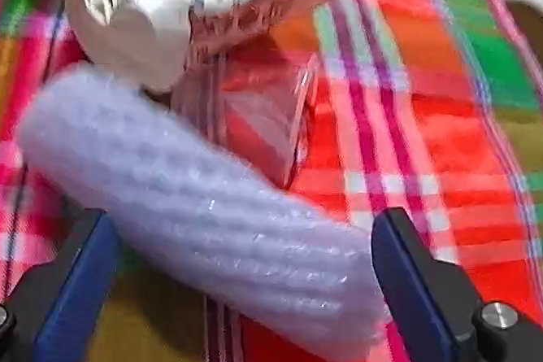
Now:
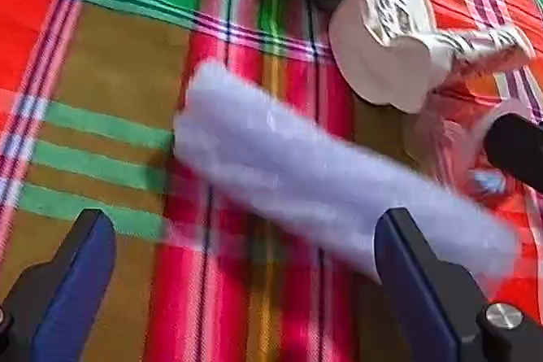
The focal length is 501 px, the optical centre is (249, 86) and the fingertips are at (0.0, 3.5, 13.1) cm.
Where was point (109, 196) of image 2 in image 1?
out of view
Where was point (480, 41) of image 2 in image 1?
out of view
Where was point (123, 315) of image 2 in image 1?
out of view
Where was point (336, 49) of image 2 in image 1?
[75, 25]
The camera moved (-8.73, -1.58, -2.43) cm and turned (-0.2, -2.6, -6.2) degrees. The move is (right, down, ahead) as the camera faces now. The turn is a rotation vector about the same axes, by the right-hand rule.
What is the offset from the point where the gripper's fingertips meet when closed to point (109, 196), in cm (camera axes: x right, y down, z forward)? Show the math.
In image 1: out of view, so can't triangulate
Depth ≈ 14.1 cm
Right of the camera ≈ -4.1 cm
Down from the camera ≈ 3.2 cm
From the fingertips = (right, down, depth) − fingertips = (-4.1, 3.2, 14.1) − (0.0, 3.5, 13.1) = (-4.1, -0.3, 1.0) cm
Would closing now pinch that exact spot? maybe
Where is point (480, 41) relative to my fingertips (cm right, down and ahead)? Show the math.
In image 1: out of view, so can't triangulate
Depth ≈ 18.1 cm
Right of the camera ≈ 9.1 cm
Down from the camera ≈ -1.8 cm
From the fingertips = (right, down, depth) − fingertips = (9.1, -1.8, 18.1) − (0.0, 3.5, 13.1) = (9.1, -5.3, 5.0) cm
Would closing now pinch that exact spot? no
